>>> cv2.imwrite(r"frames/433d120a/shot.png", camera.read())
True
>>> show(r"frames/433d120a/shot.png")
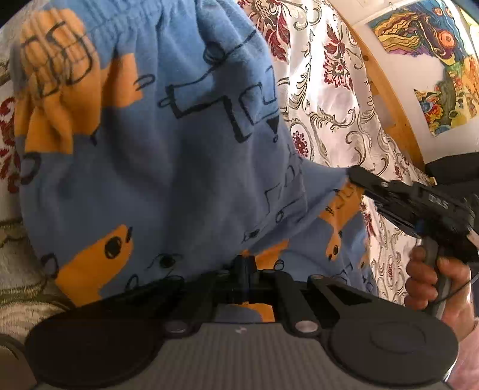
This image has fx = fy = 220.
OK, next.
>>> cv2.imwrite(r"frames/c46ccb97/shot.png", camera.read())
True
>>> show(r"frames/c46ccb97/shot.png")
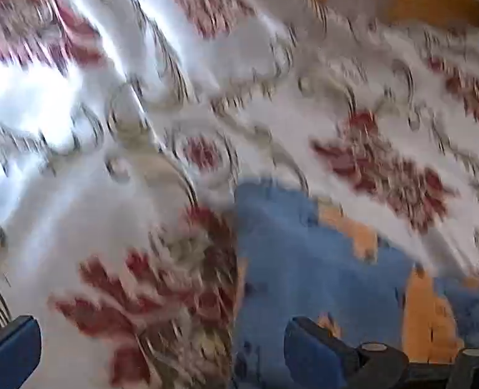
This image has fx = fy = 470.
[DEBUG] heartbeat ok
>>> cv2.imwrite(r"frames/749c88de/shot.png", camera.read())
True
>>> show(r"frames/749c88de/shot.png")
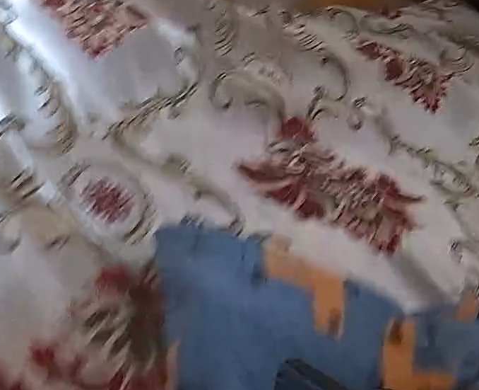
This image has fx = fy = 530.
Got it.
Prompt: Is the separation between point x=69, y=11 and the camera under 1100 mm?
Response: yes

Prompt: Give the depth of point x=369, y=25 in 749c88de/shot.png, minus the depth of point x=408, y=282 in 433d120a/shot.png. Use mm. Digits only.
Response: 555

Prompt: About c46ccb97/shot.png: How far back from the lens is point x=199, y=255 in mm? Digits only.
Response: 290

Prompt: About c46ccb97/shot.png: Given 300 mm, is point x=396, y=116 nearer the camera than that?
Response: no

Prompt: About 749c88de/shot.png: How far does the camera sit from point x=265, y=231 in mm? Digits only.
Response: 365

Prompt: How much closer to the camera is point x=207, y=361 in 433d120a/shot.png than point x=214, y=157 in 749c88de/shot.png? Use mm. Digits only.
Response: 406

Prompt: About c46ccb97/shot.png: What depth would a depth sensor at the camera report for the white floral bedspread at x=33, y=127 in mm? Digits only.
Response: 297

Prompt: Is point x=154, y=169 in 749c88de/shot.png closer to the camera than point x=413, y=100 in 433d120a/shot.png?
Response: yes

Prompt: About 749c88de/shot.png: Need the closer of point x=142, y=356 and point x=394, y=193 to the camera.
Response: point x=142, y=356

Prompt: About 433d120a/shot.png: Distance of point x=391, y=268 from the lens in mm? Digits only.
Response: 433

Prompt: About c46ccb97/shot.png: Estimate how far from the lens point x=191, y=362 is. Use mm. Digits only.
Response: 219

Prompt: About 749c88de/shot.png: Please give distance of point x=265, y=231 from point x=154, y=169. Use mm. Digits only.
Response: 98

